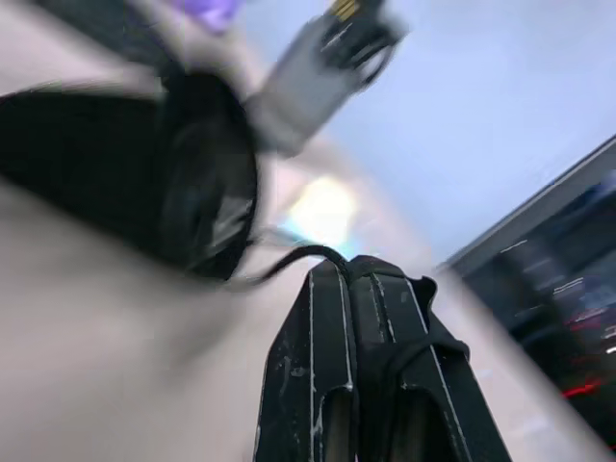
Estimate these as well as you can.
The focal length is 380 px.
camera depth of the spot at pixel (360, 287):
8 cm.
depth to the spot at pixel (291, 116):
40 cm.
nearest pick (the spot at pixel (366, 314), the spot at pixel (514, 218)):
The spot at pixel (366, 314).
closest between the spot at pixel (337, 13) and the spot at pixel (423, 309):
The spot at pixel (423, 309).
camera depth of the spot at pixel (325, 67):
38 cm.
the spot at pixel (360, 287) ↔ the spot at pixel (291, 116) distance:
35 cm.
Euclidean the spot at pixel (325, 67)–the spot at pixel (366, 314):
36 cm.
